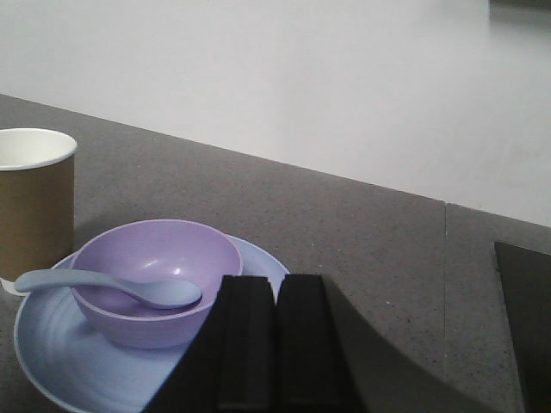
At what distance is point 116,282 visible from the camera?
326 millimetres

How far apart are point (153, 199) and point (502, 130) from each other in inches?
19.15

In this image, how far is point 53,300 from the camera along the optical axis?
35.6cm

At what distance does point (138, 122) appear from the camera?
821 millimetres

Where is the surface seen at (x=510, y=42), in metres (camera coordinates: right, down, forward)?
(0.304, -0.195, 0.561)

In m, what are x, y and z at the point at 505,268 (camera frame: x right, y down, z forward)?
(0.263, 0.088, 0.496)

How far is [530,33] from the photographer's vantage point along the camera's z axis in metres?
0.550

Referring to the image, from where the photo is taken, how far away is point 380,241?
0.530m

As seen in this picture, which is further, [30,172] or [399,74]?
[399,74]

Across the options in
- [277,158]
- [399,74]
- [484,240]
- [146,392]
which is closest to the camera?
[146,392]

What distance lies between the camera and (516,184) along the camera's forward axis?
0.620 meters

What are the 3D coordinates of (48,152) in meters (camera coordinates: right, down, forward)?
(-0.205, -0.036, 0.389)

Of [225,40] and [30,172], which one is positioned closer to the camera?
[30,172]

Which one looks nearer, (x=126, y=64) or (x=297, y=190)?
(x=297, y=190)

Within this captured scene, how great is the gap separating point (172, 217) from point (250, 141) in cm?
26.3

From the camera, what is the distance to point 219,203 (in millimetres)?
575

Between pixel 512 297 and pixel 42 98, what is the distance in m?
0.895

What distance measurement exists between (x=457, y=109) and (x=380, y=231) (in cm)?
21.6

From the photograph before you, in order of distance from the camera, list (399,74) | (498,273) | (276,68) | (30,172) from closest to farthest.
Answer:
(30,172) → (498,273) → (399,74) → (276,68)

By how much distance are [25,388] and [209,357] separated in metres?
0.290

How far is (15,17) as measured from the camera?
32.62 inches

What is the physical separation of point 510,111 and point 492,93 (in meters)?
0.036

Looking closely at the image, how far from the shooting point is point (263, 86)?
0.702 metres
